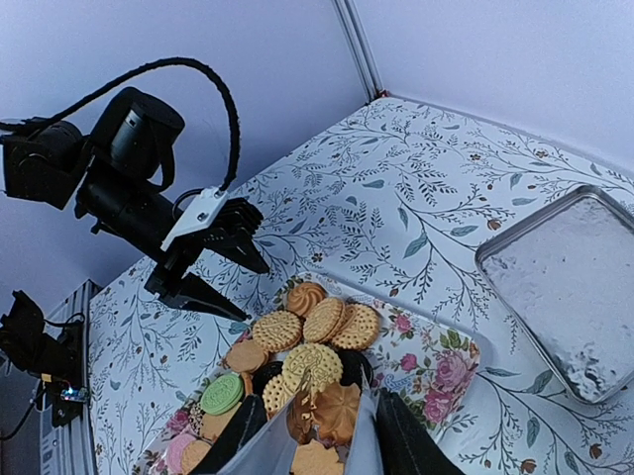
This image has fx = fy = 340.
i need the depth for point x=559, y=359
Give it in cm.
Estimated at 20.6 centimeters.

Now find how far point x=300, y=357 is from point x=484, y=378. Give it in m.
Around 0.151 meters.

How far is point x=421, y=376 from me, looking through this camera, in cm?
That's 24.6 centimeters.

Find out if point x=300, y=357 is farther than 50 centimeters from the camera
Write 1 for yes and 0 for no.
0

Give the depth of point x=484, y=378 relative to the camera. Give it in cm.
It's about 22.6 centimeters away.

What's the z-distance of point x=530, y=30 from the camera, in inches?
Roughly 12.4 inches.

